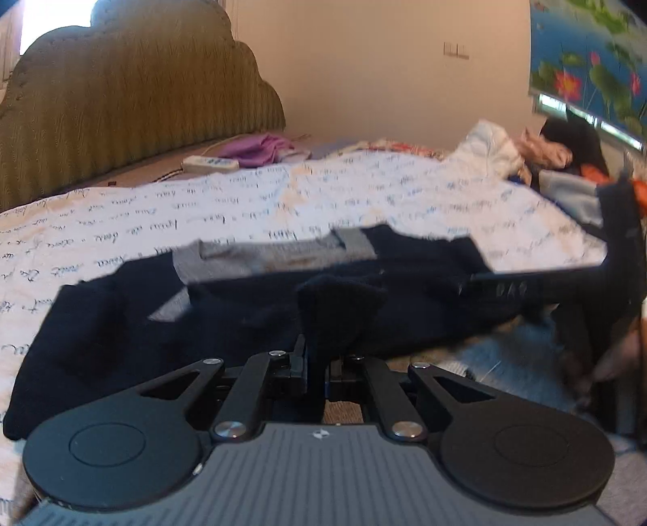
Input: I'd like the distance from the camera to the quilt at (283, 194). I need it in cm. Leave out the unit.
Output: 43.5
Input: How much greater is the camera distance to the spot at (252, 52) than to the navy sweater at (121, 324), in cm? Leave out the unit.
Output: 119.5
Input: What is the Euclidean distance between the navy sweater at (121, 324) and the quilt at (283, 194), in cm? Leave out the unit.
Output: 30.6
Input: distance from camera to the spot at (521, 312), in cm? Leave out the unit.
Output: 21.9
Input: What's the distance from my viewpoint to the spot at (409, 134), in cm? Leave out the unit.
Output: 177.8
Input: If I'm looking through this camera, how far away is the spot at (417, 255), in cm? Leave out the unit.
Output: 30.0
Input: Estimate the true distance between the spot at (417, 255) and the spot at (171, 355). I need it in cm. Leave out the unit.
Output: 24.4
